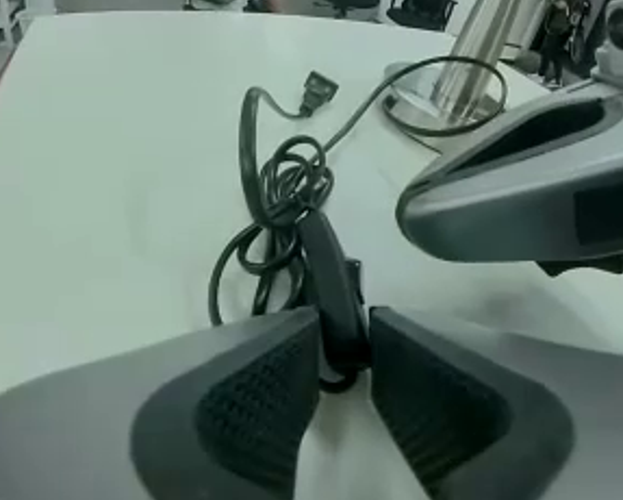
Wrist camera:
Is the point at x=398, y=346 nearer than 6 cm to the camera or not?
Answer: No
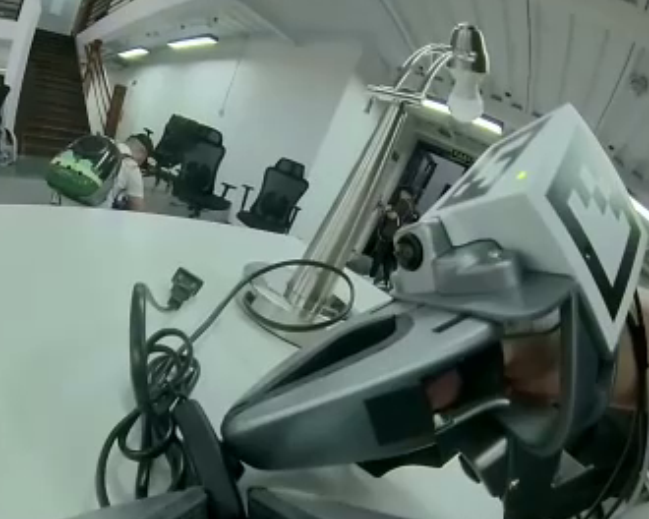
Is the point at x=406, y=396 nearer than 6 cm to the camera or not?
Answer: No
